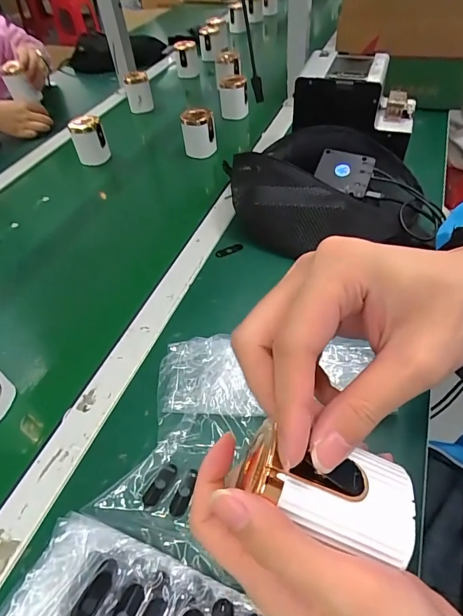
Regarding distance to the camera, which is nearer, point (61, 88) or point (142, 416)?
point (142, 416)

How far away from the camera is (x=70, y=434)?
0.388m

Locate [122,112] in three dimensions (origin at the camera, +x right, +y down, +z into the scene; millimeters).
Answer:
(-260, -468, 940)

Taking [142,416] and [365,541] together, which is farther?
[142,416]

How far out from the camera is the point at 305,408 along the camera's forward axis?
159 millimetres

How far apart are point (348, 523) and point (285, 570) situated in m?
0.034

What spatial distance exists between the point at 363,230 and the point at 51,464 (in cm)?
45.8

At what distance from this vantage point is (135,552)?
0.294 meters

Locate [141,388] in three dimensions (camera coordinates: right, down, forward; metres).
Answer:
(-0.095, 0.085, 0.416)

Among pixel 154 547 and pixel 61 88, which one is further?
pixel 61 88

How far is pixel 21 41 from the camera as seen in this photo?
1074 millimetres

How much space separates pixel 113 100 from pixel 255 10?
2.655 ft

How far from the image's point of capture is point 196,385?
1.255ft

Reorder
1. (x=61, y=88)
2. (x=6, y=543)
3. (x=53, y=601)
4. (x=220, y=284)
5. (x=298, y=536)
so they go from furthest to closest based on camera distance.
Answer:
(x=61, y=88)
(x=220, y=284)
(x=6, y=543)
(x=53, y=601)
(x=298, y=536)

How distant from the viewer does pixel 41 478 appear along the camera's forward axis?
1.185 feet

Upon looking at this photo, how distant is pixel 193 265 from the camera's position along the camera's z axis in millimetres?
556

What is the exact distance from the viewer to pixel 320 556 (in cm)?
15.5

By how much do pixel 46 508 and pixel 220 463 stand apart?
0.721 feet

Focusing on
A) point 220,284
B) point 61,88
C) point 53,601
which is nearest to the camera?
point 53,601

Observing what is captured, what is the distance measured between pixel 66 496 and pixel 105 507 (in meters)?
0.047

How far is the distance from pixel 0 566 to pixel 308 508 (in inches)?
11.52

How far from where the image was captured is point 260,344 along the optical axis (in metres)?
0.182

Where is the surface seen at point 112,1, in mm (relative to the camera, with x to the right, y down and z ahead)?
(-279, -719, 923)
